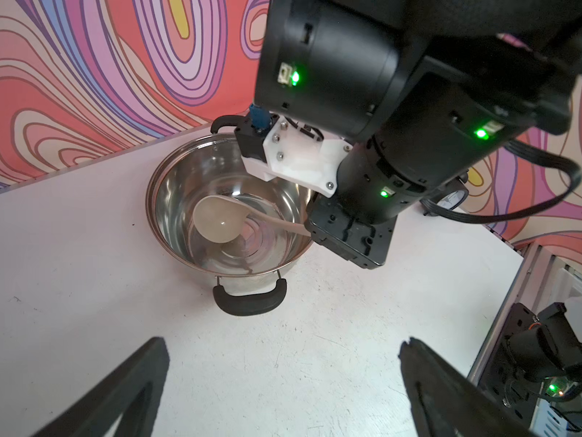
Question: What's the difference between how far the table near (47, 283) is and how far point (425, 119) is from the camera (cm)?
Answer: 24.0

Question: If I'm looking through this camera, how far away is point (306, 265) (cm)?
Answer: 44.8

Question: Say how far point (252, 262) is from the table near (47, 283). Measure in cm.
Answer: 30.4

